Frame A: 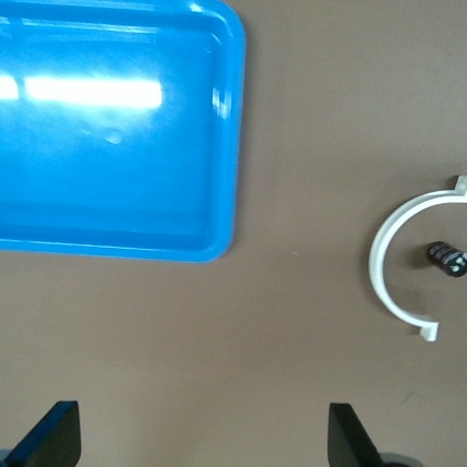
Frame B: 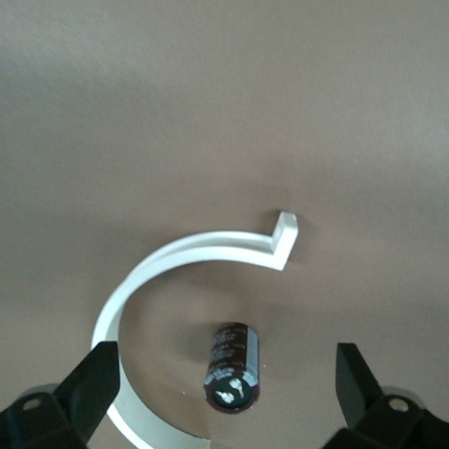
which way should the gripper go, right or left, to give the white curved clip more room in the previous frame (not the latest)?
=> left
